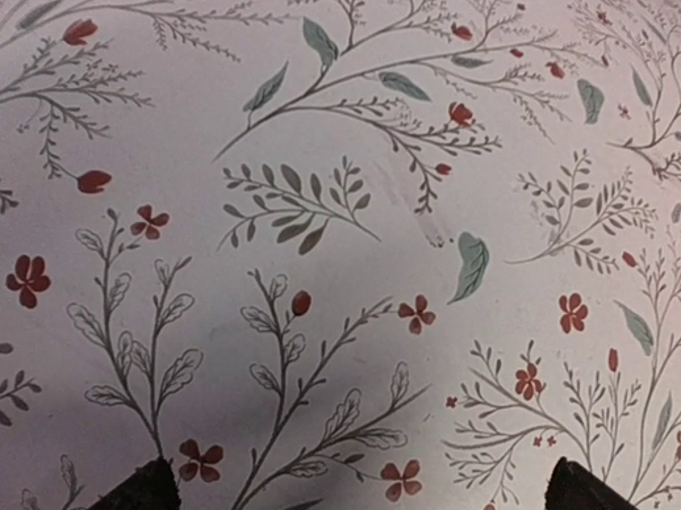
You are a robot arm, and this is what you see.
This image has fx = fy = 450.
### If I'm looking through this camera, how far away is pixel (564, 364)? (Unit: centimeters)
15.3

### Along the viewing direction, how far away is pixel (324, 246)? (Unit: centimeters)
14.7

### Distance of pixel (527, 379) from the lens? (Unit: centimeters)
14.8

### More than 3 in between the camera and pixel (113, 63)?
Yes

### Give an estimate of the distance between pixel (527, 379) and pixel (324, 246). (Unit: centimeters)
8.7

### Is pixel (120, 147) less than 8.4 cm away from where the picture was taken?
No

